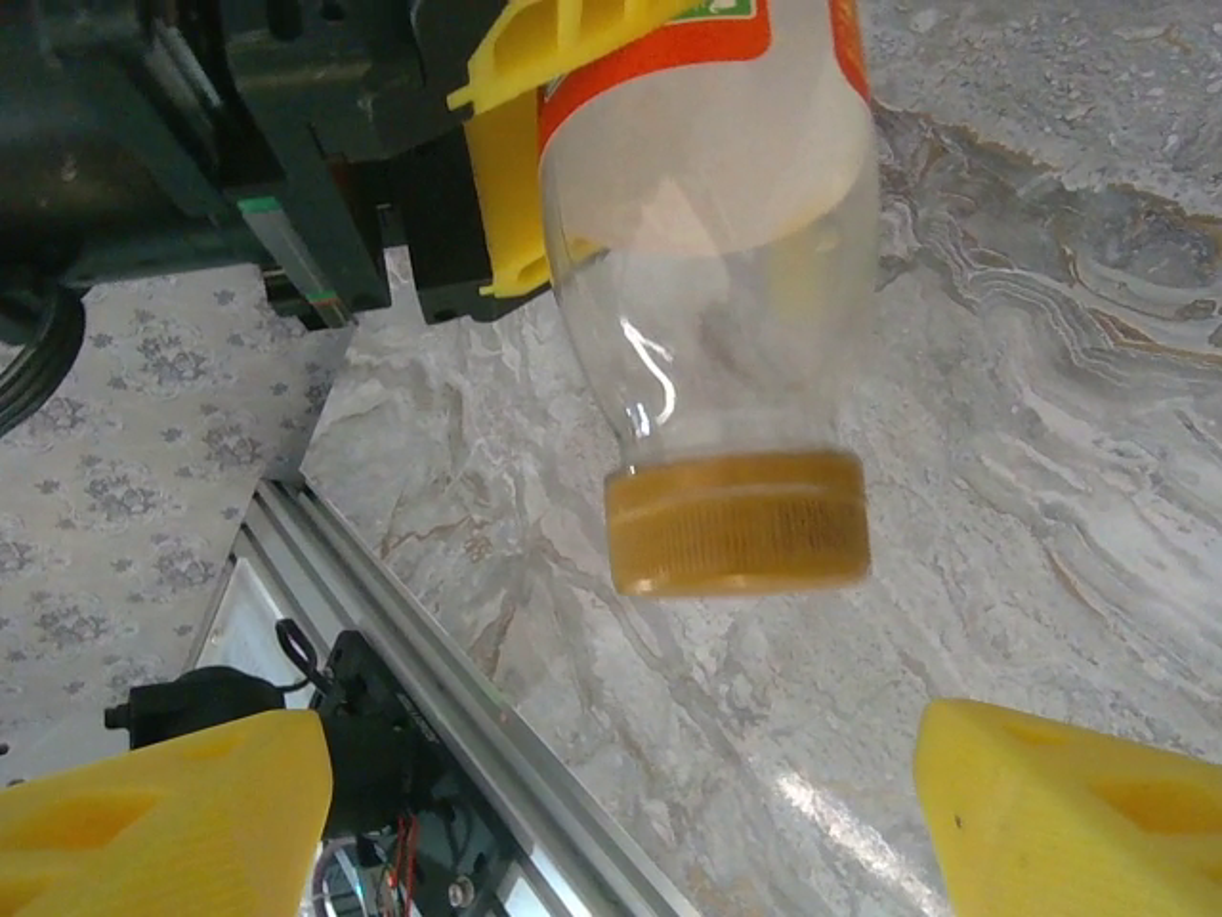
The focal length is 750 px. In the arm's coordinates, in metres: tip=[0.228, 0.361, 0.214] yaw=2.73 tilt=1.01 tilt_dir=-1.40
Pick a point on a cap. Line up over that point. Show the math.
Cap: at (739, 522)
Where the gripper would land: (1035, 723)
Error right in the image ≈ 0.014 m (as if seen from straight overhead; perspective puts the point's pixel left of the landing spot)
Error up in the image ≈ 0.028 m
Image right, in the arm's axes = (cos(yaw), sin(yaw)) = (cos(2.73), sin(2.73)) = (-0.916, 0.400)
Image up, in the arm's axes = (-sin(yaw), cos(yaw)) = (-0.400, -0.916)
Move = error right * image right + error up * image up = 0.014 * (-0.916, 0.400) + 0.028 * (-0.400, -0.916) = (-0.024, -0.020) m
Goal = tip + move = (0.228, 0.361) + (-0.024, -0.020) = (0.204, 0.341) m
Length of the move = sqrt((-0.024)^2 + (-0.020)^2) = 0.031 m
Already lined up (within 0.02 m)? 0.031 >= 0.02, so no
